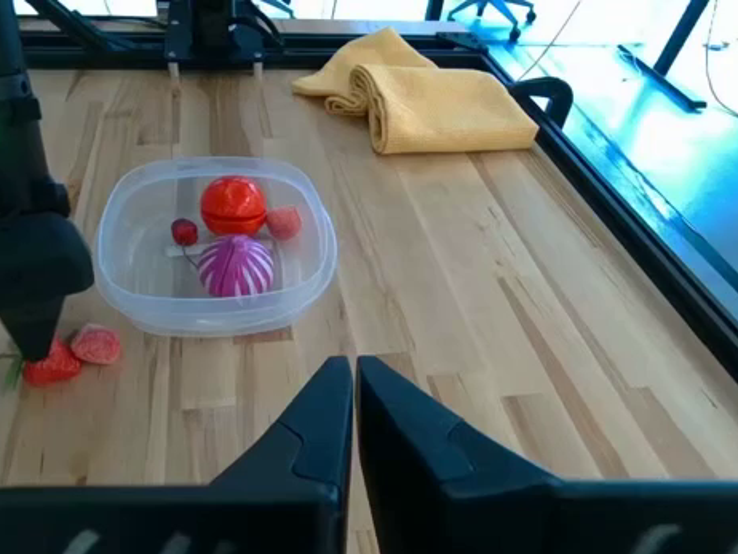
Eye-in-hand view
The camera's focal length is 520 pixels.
### If a scanner swept across the photo starting from its left edge, which would it reach first, the purple-and-white striped toy near 237,262 or the strawberry near 95,342?
The strawberry.

### Trimming the picture strip by strip from its top, does the red tomato-like toy near 232,205 survive longer than the strawberry near 95,342?
No.

### Horizontally in the camera view, the space between the purple-and-white striped toy near 237,262 and the strawberry near 95,342 lies on which side of the purple-and-white striped toy near 237,262, left or right?
Left.

